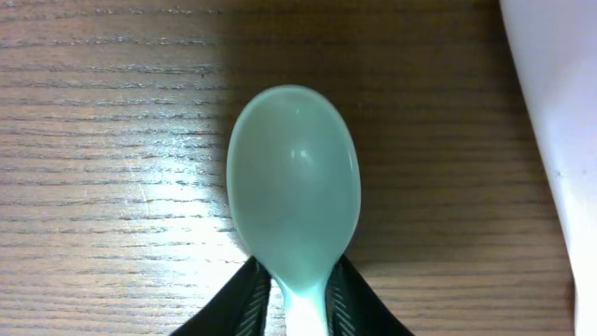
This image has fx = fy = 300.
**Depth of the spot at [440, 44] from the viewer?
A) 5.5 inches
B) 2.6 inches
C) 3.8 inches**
B

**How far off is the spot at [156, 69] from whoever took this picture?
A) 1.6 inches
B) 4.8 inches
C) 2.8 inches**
C

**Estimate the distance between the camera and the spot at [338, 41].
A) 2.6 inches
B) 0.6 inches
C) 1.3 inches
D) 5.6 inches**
A

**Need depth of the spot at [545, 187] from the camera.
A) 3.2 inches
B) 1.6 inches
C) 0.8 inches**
A

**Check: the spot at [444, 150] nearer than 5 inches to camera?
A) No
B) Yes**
B

